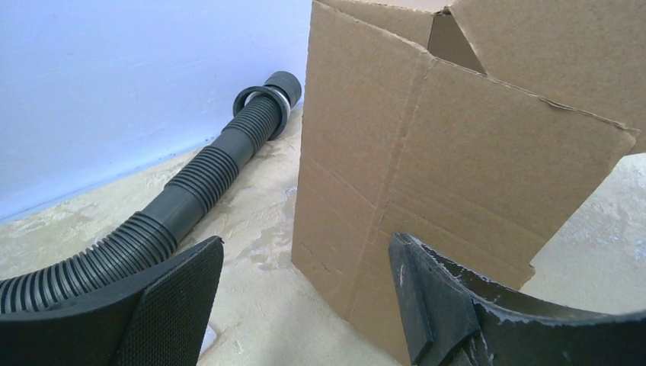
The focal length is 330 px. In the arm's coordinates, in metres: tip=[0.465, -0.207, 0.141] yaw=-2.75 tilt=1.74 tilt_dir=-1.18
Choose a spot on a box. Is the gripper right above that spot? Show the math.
Box: pixel (474, 113)
Going straight down, the gripper lands at: (320, 360)
Error right in the image ≈ 0.062 m
Error up in the image ≈ 0.007 m
Image right, in the arm's axes = (cos(yaw), sin(yaw)) = (cos(-2.75), sin(-2.75)) = (-0.924, -0.382)
Image up, in the arm's axes = (-sin(yaw), cos(yaw)) = (0.382, -0.924)
Move = error right × image right + error up × image up = 0.062 × (-0.924, -0.382) + 0.007 × (0.382, -0.924) = (-0.055, -0.030) m
Goal = tip + move = (0.465, -0.207) + (-0.055, -0.030) = (0.410, -0.237) m
Length of the move = √((-0.055)² + (-0.030)²) = 0.063 m
Lined up (within 0.02 m)? 0.063 ≥ 0.02, so no
